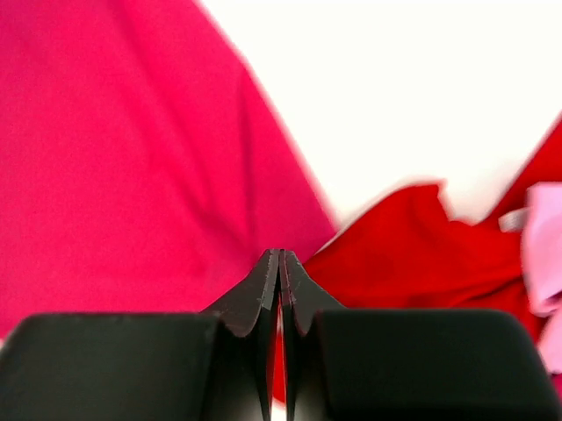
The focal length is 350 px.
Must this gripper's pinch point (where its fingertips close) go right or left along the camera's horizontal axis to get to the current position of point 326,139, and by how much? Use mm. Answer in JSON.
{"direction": "right", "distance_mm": 38}

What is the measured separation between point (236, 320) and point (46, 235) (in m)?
0.252

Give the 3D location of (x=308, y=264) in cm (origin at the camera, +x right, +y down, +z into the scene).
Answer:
(2.6, 4.7, 29.2)

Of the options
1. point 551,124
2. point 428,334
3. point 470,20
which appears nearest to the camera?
point 428,334

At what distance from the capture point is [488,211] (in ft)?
1.009

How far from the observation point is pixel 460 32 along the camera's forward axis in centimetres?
26.1

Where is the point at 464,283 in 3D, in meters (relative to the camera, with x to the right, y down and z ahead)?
(0.148, 0.059, 0.272)

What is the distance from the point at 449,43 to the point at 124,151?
259mm

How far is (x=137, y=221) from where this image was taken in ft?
0.887

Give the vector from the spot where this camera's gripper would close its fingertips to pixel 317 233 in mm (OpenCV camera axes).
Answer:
(33, 0, 142)

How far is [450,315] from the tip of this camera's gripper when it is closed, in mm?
117

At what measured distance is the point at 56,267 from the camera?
271 mm

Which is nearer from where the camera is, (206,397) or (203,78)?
(206,397)

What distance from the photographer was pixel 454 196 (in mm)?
299

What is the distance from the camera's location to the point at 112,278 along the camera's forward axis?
0.279 metres

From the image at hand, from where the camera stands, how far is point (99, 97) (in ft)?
0.782

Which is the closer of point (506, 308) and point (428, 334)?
point (428, 334)

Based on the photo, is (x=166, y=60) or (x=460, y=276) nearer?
(x=166, y=60)

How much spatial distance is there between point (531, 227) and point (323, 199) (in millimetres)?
161

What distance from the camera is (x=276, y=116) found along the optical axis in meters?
0.263

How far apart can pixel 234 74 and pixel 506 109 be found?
223 millimetres

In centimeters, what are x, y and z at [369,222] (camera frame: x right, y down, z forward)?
(7.5, 1.1, 28.7)

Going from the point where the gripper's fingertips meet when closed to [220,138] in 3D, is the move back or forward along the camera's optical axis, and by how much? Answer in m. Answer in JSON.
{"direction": "forward", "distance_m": 0.111}

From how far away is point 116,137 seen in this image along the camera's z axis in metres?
0.249

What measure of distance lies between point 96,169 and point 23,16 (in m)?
0.105

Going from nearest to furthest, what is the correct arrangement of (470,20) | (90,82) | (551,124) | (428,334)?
(428,334) → (90,82) → (470,20) → (551,124)

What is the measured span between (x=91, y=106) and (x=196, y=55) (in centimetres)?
8.1
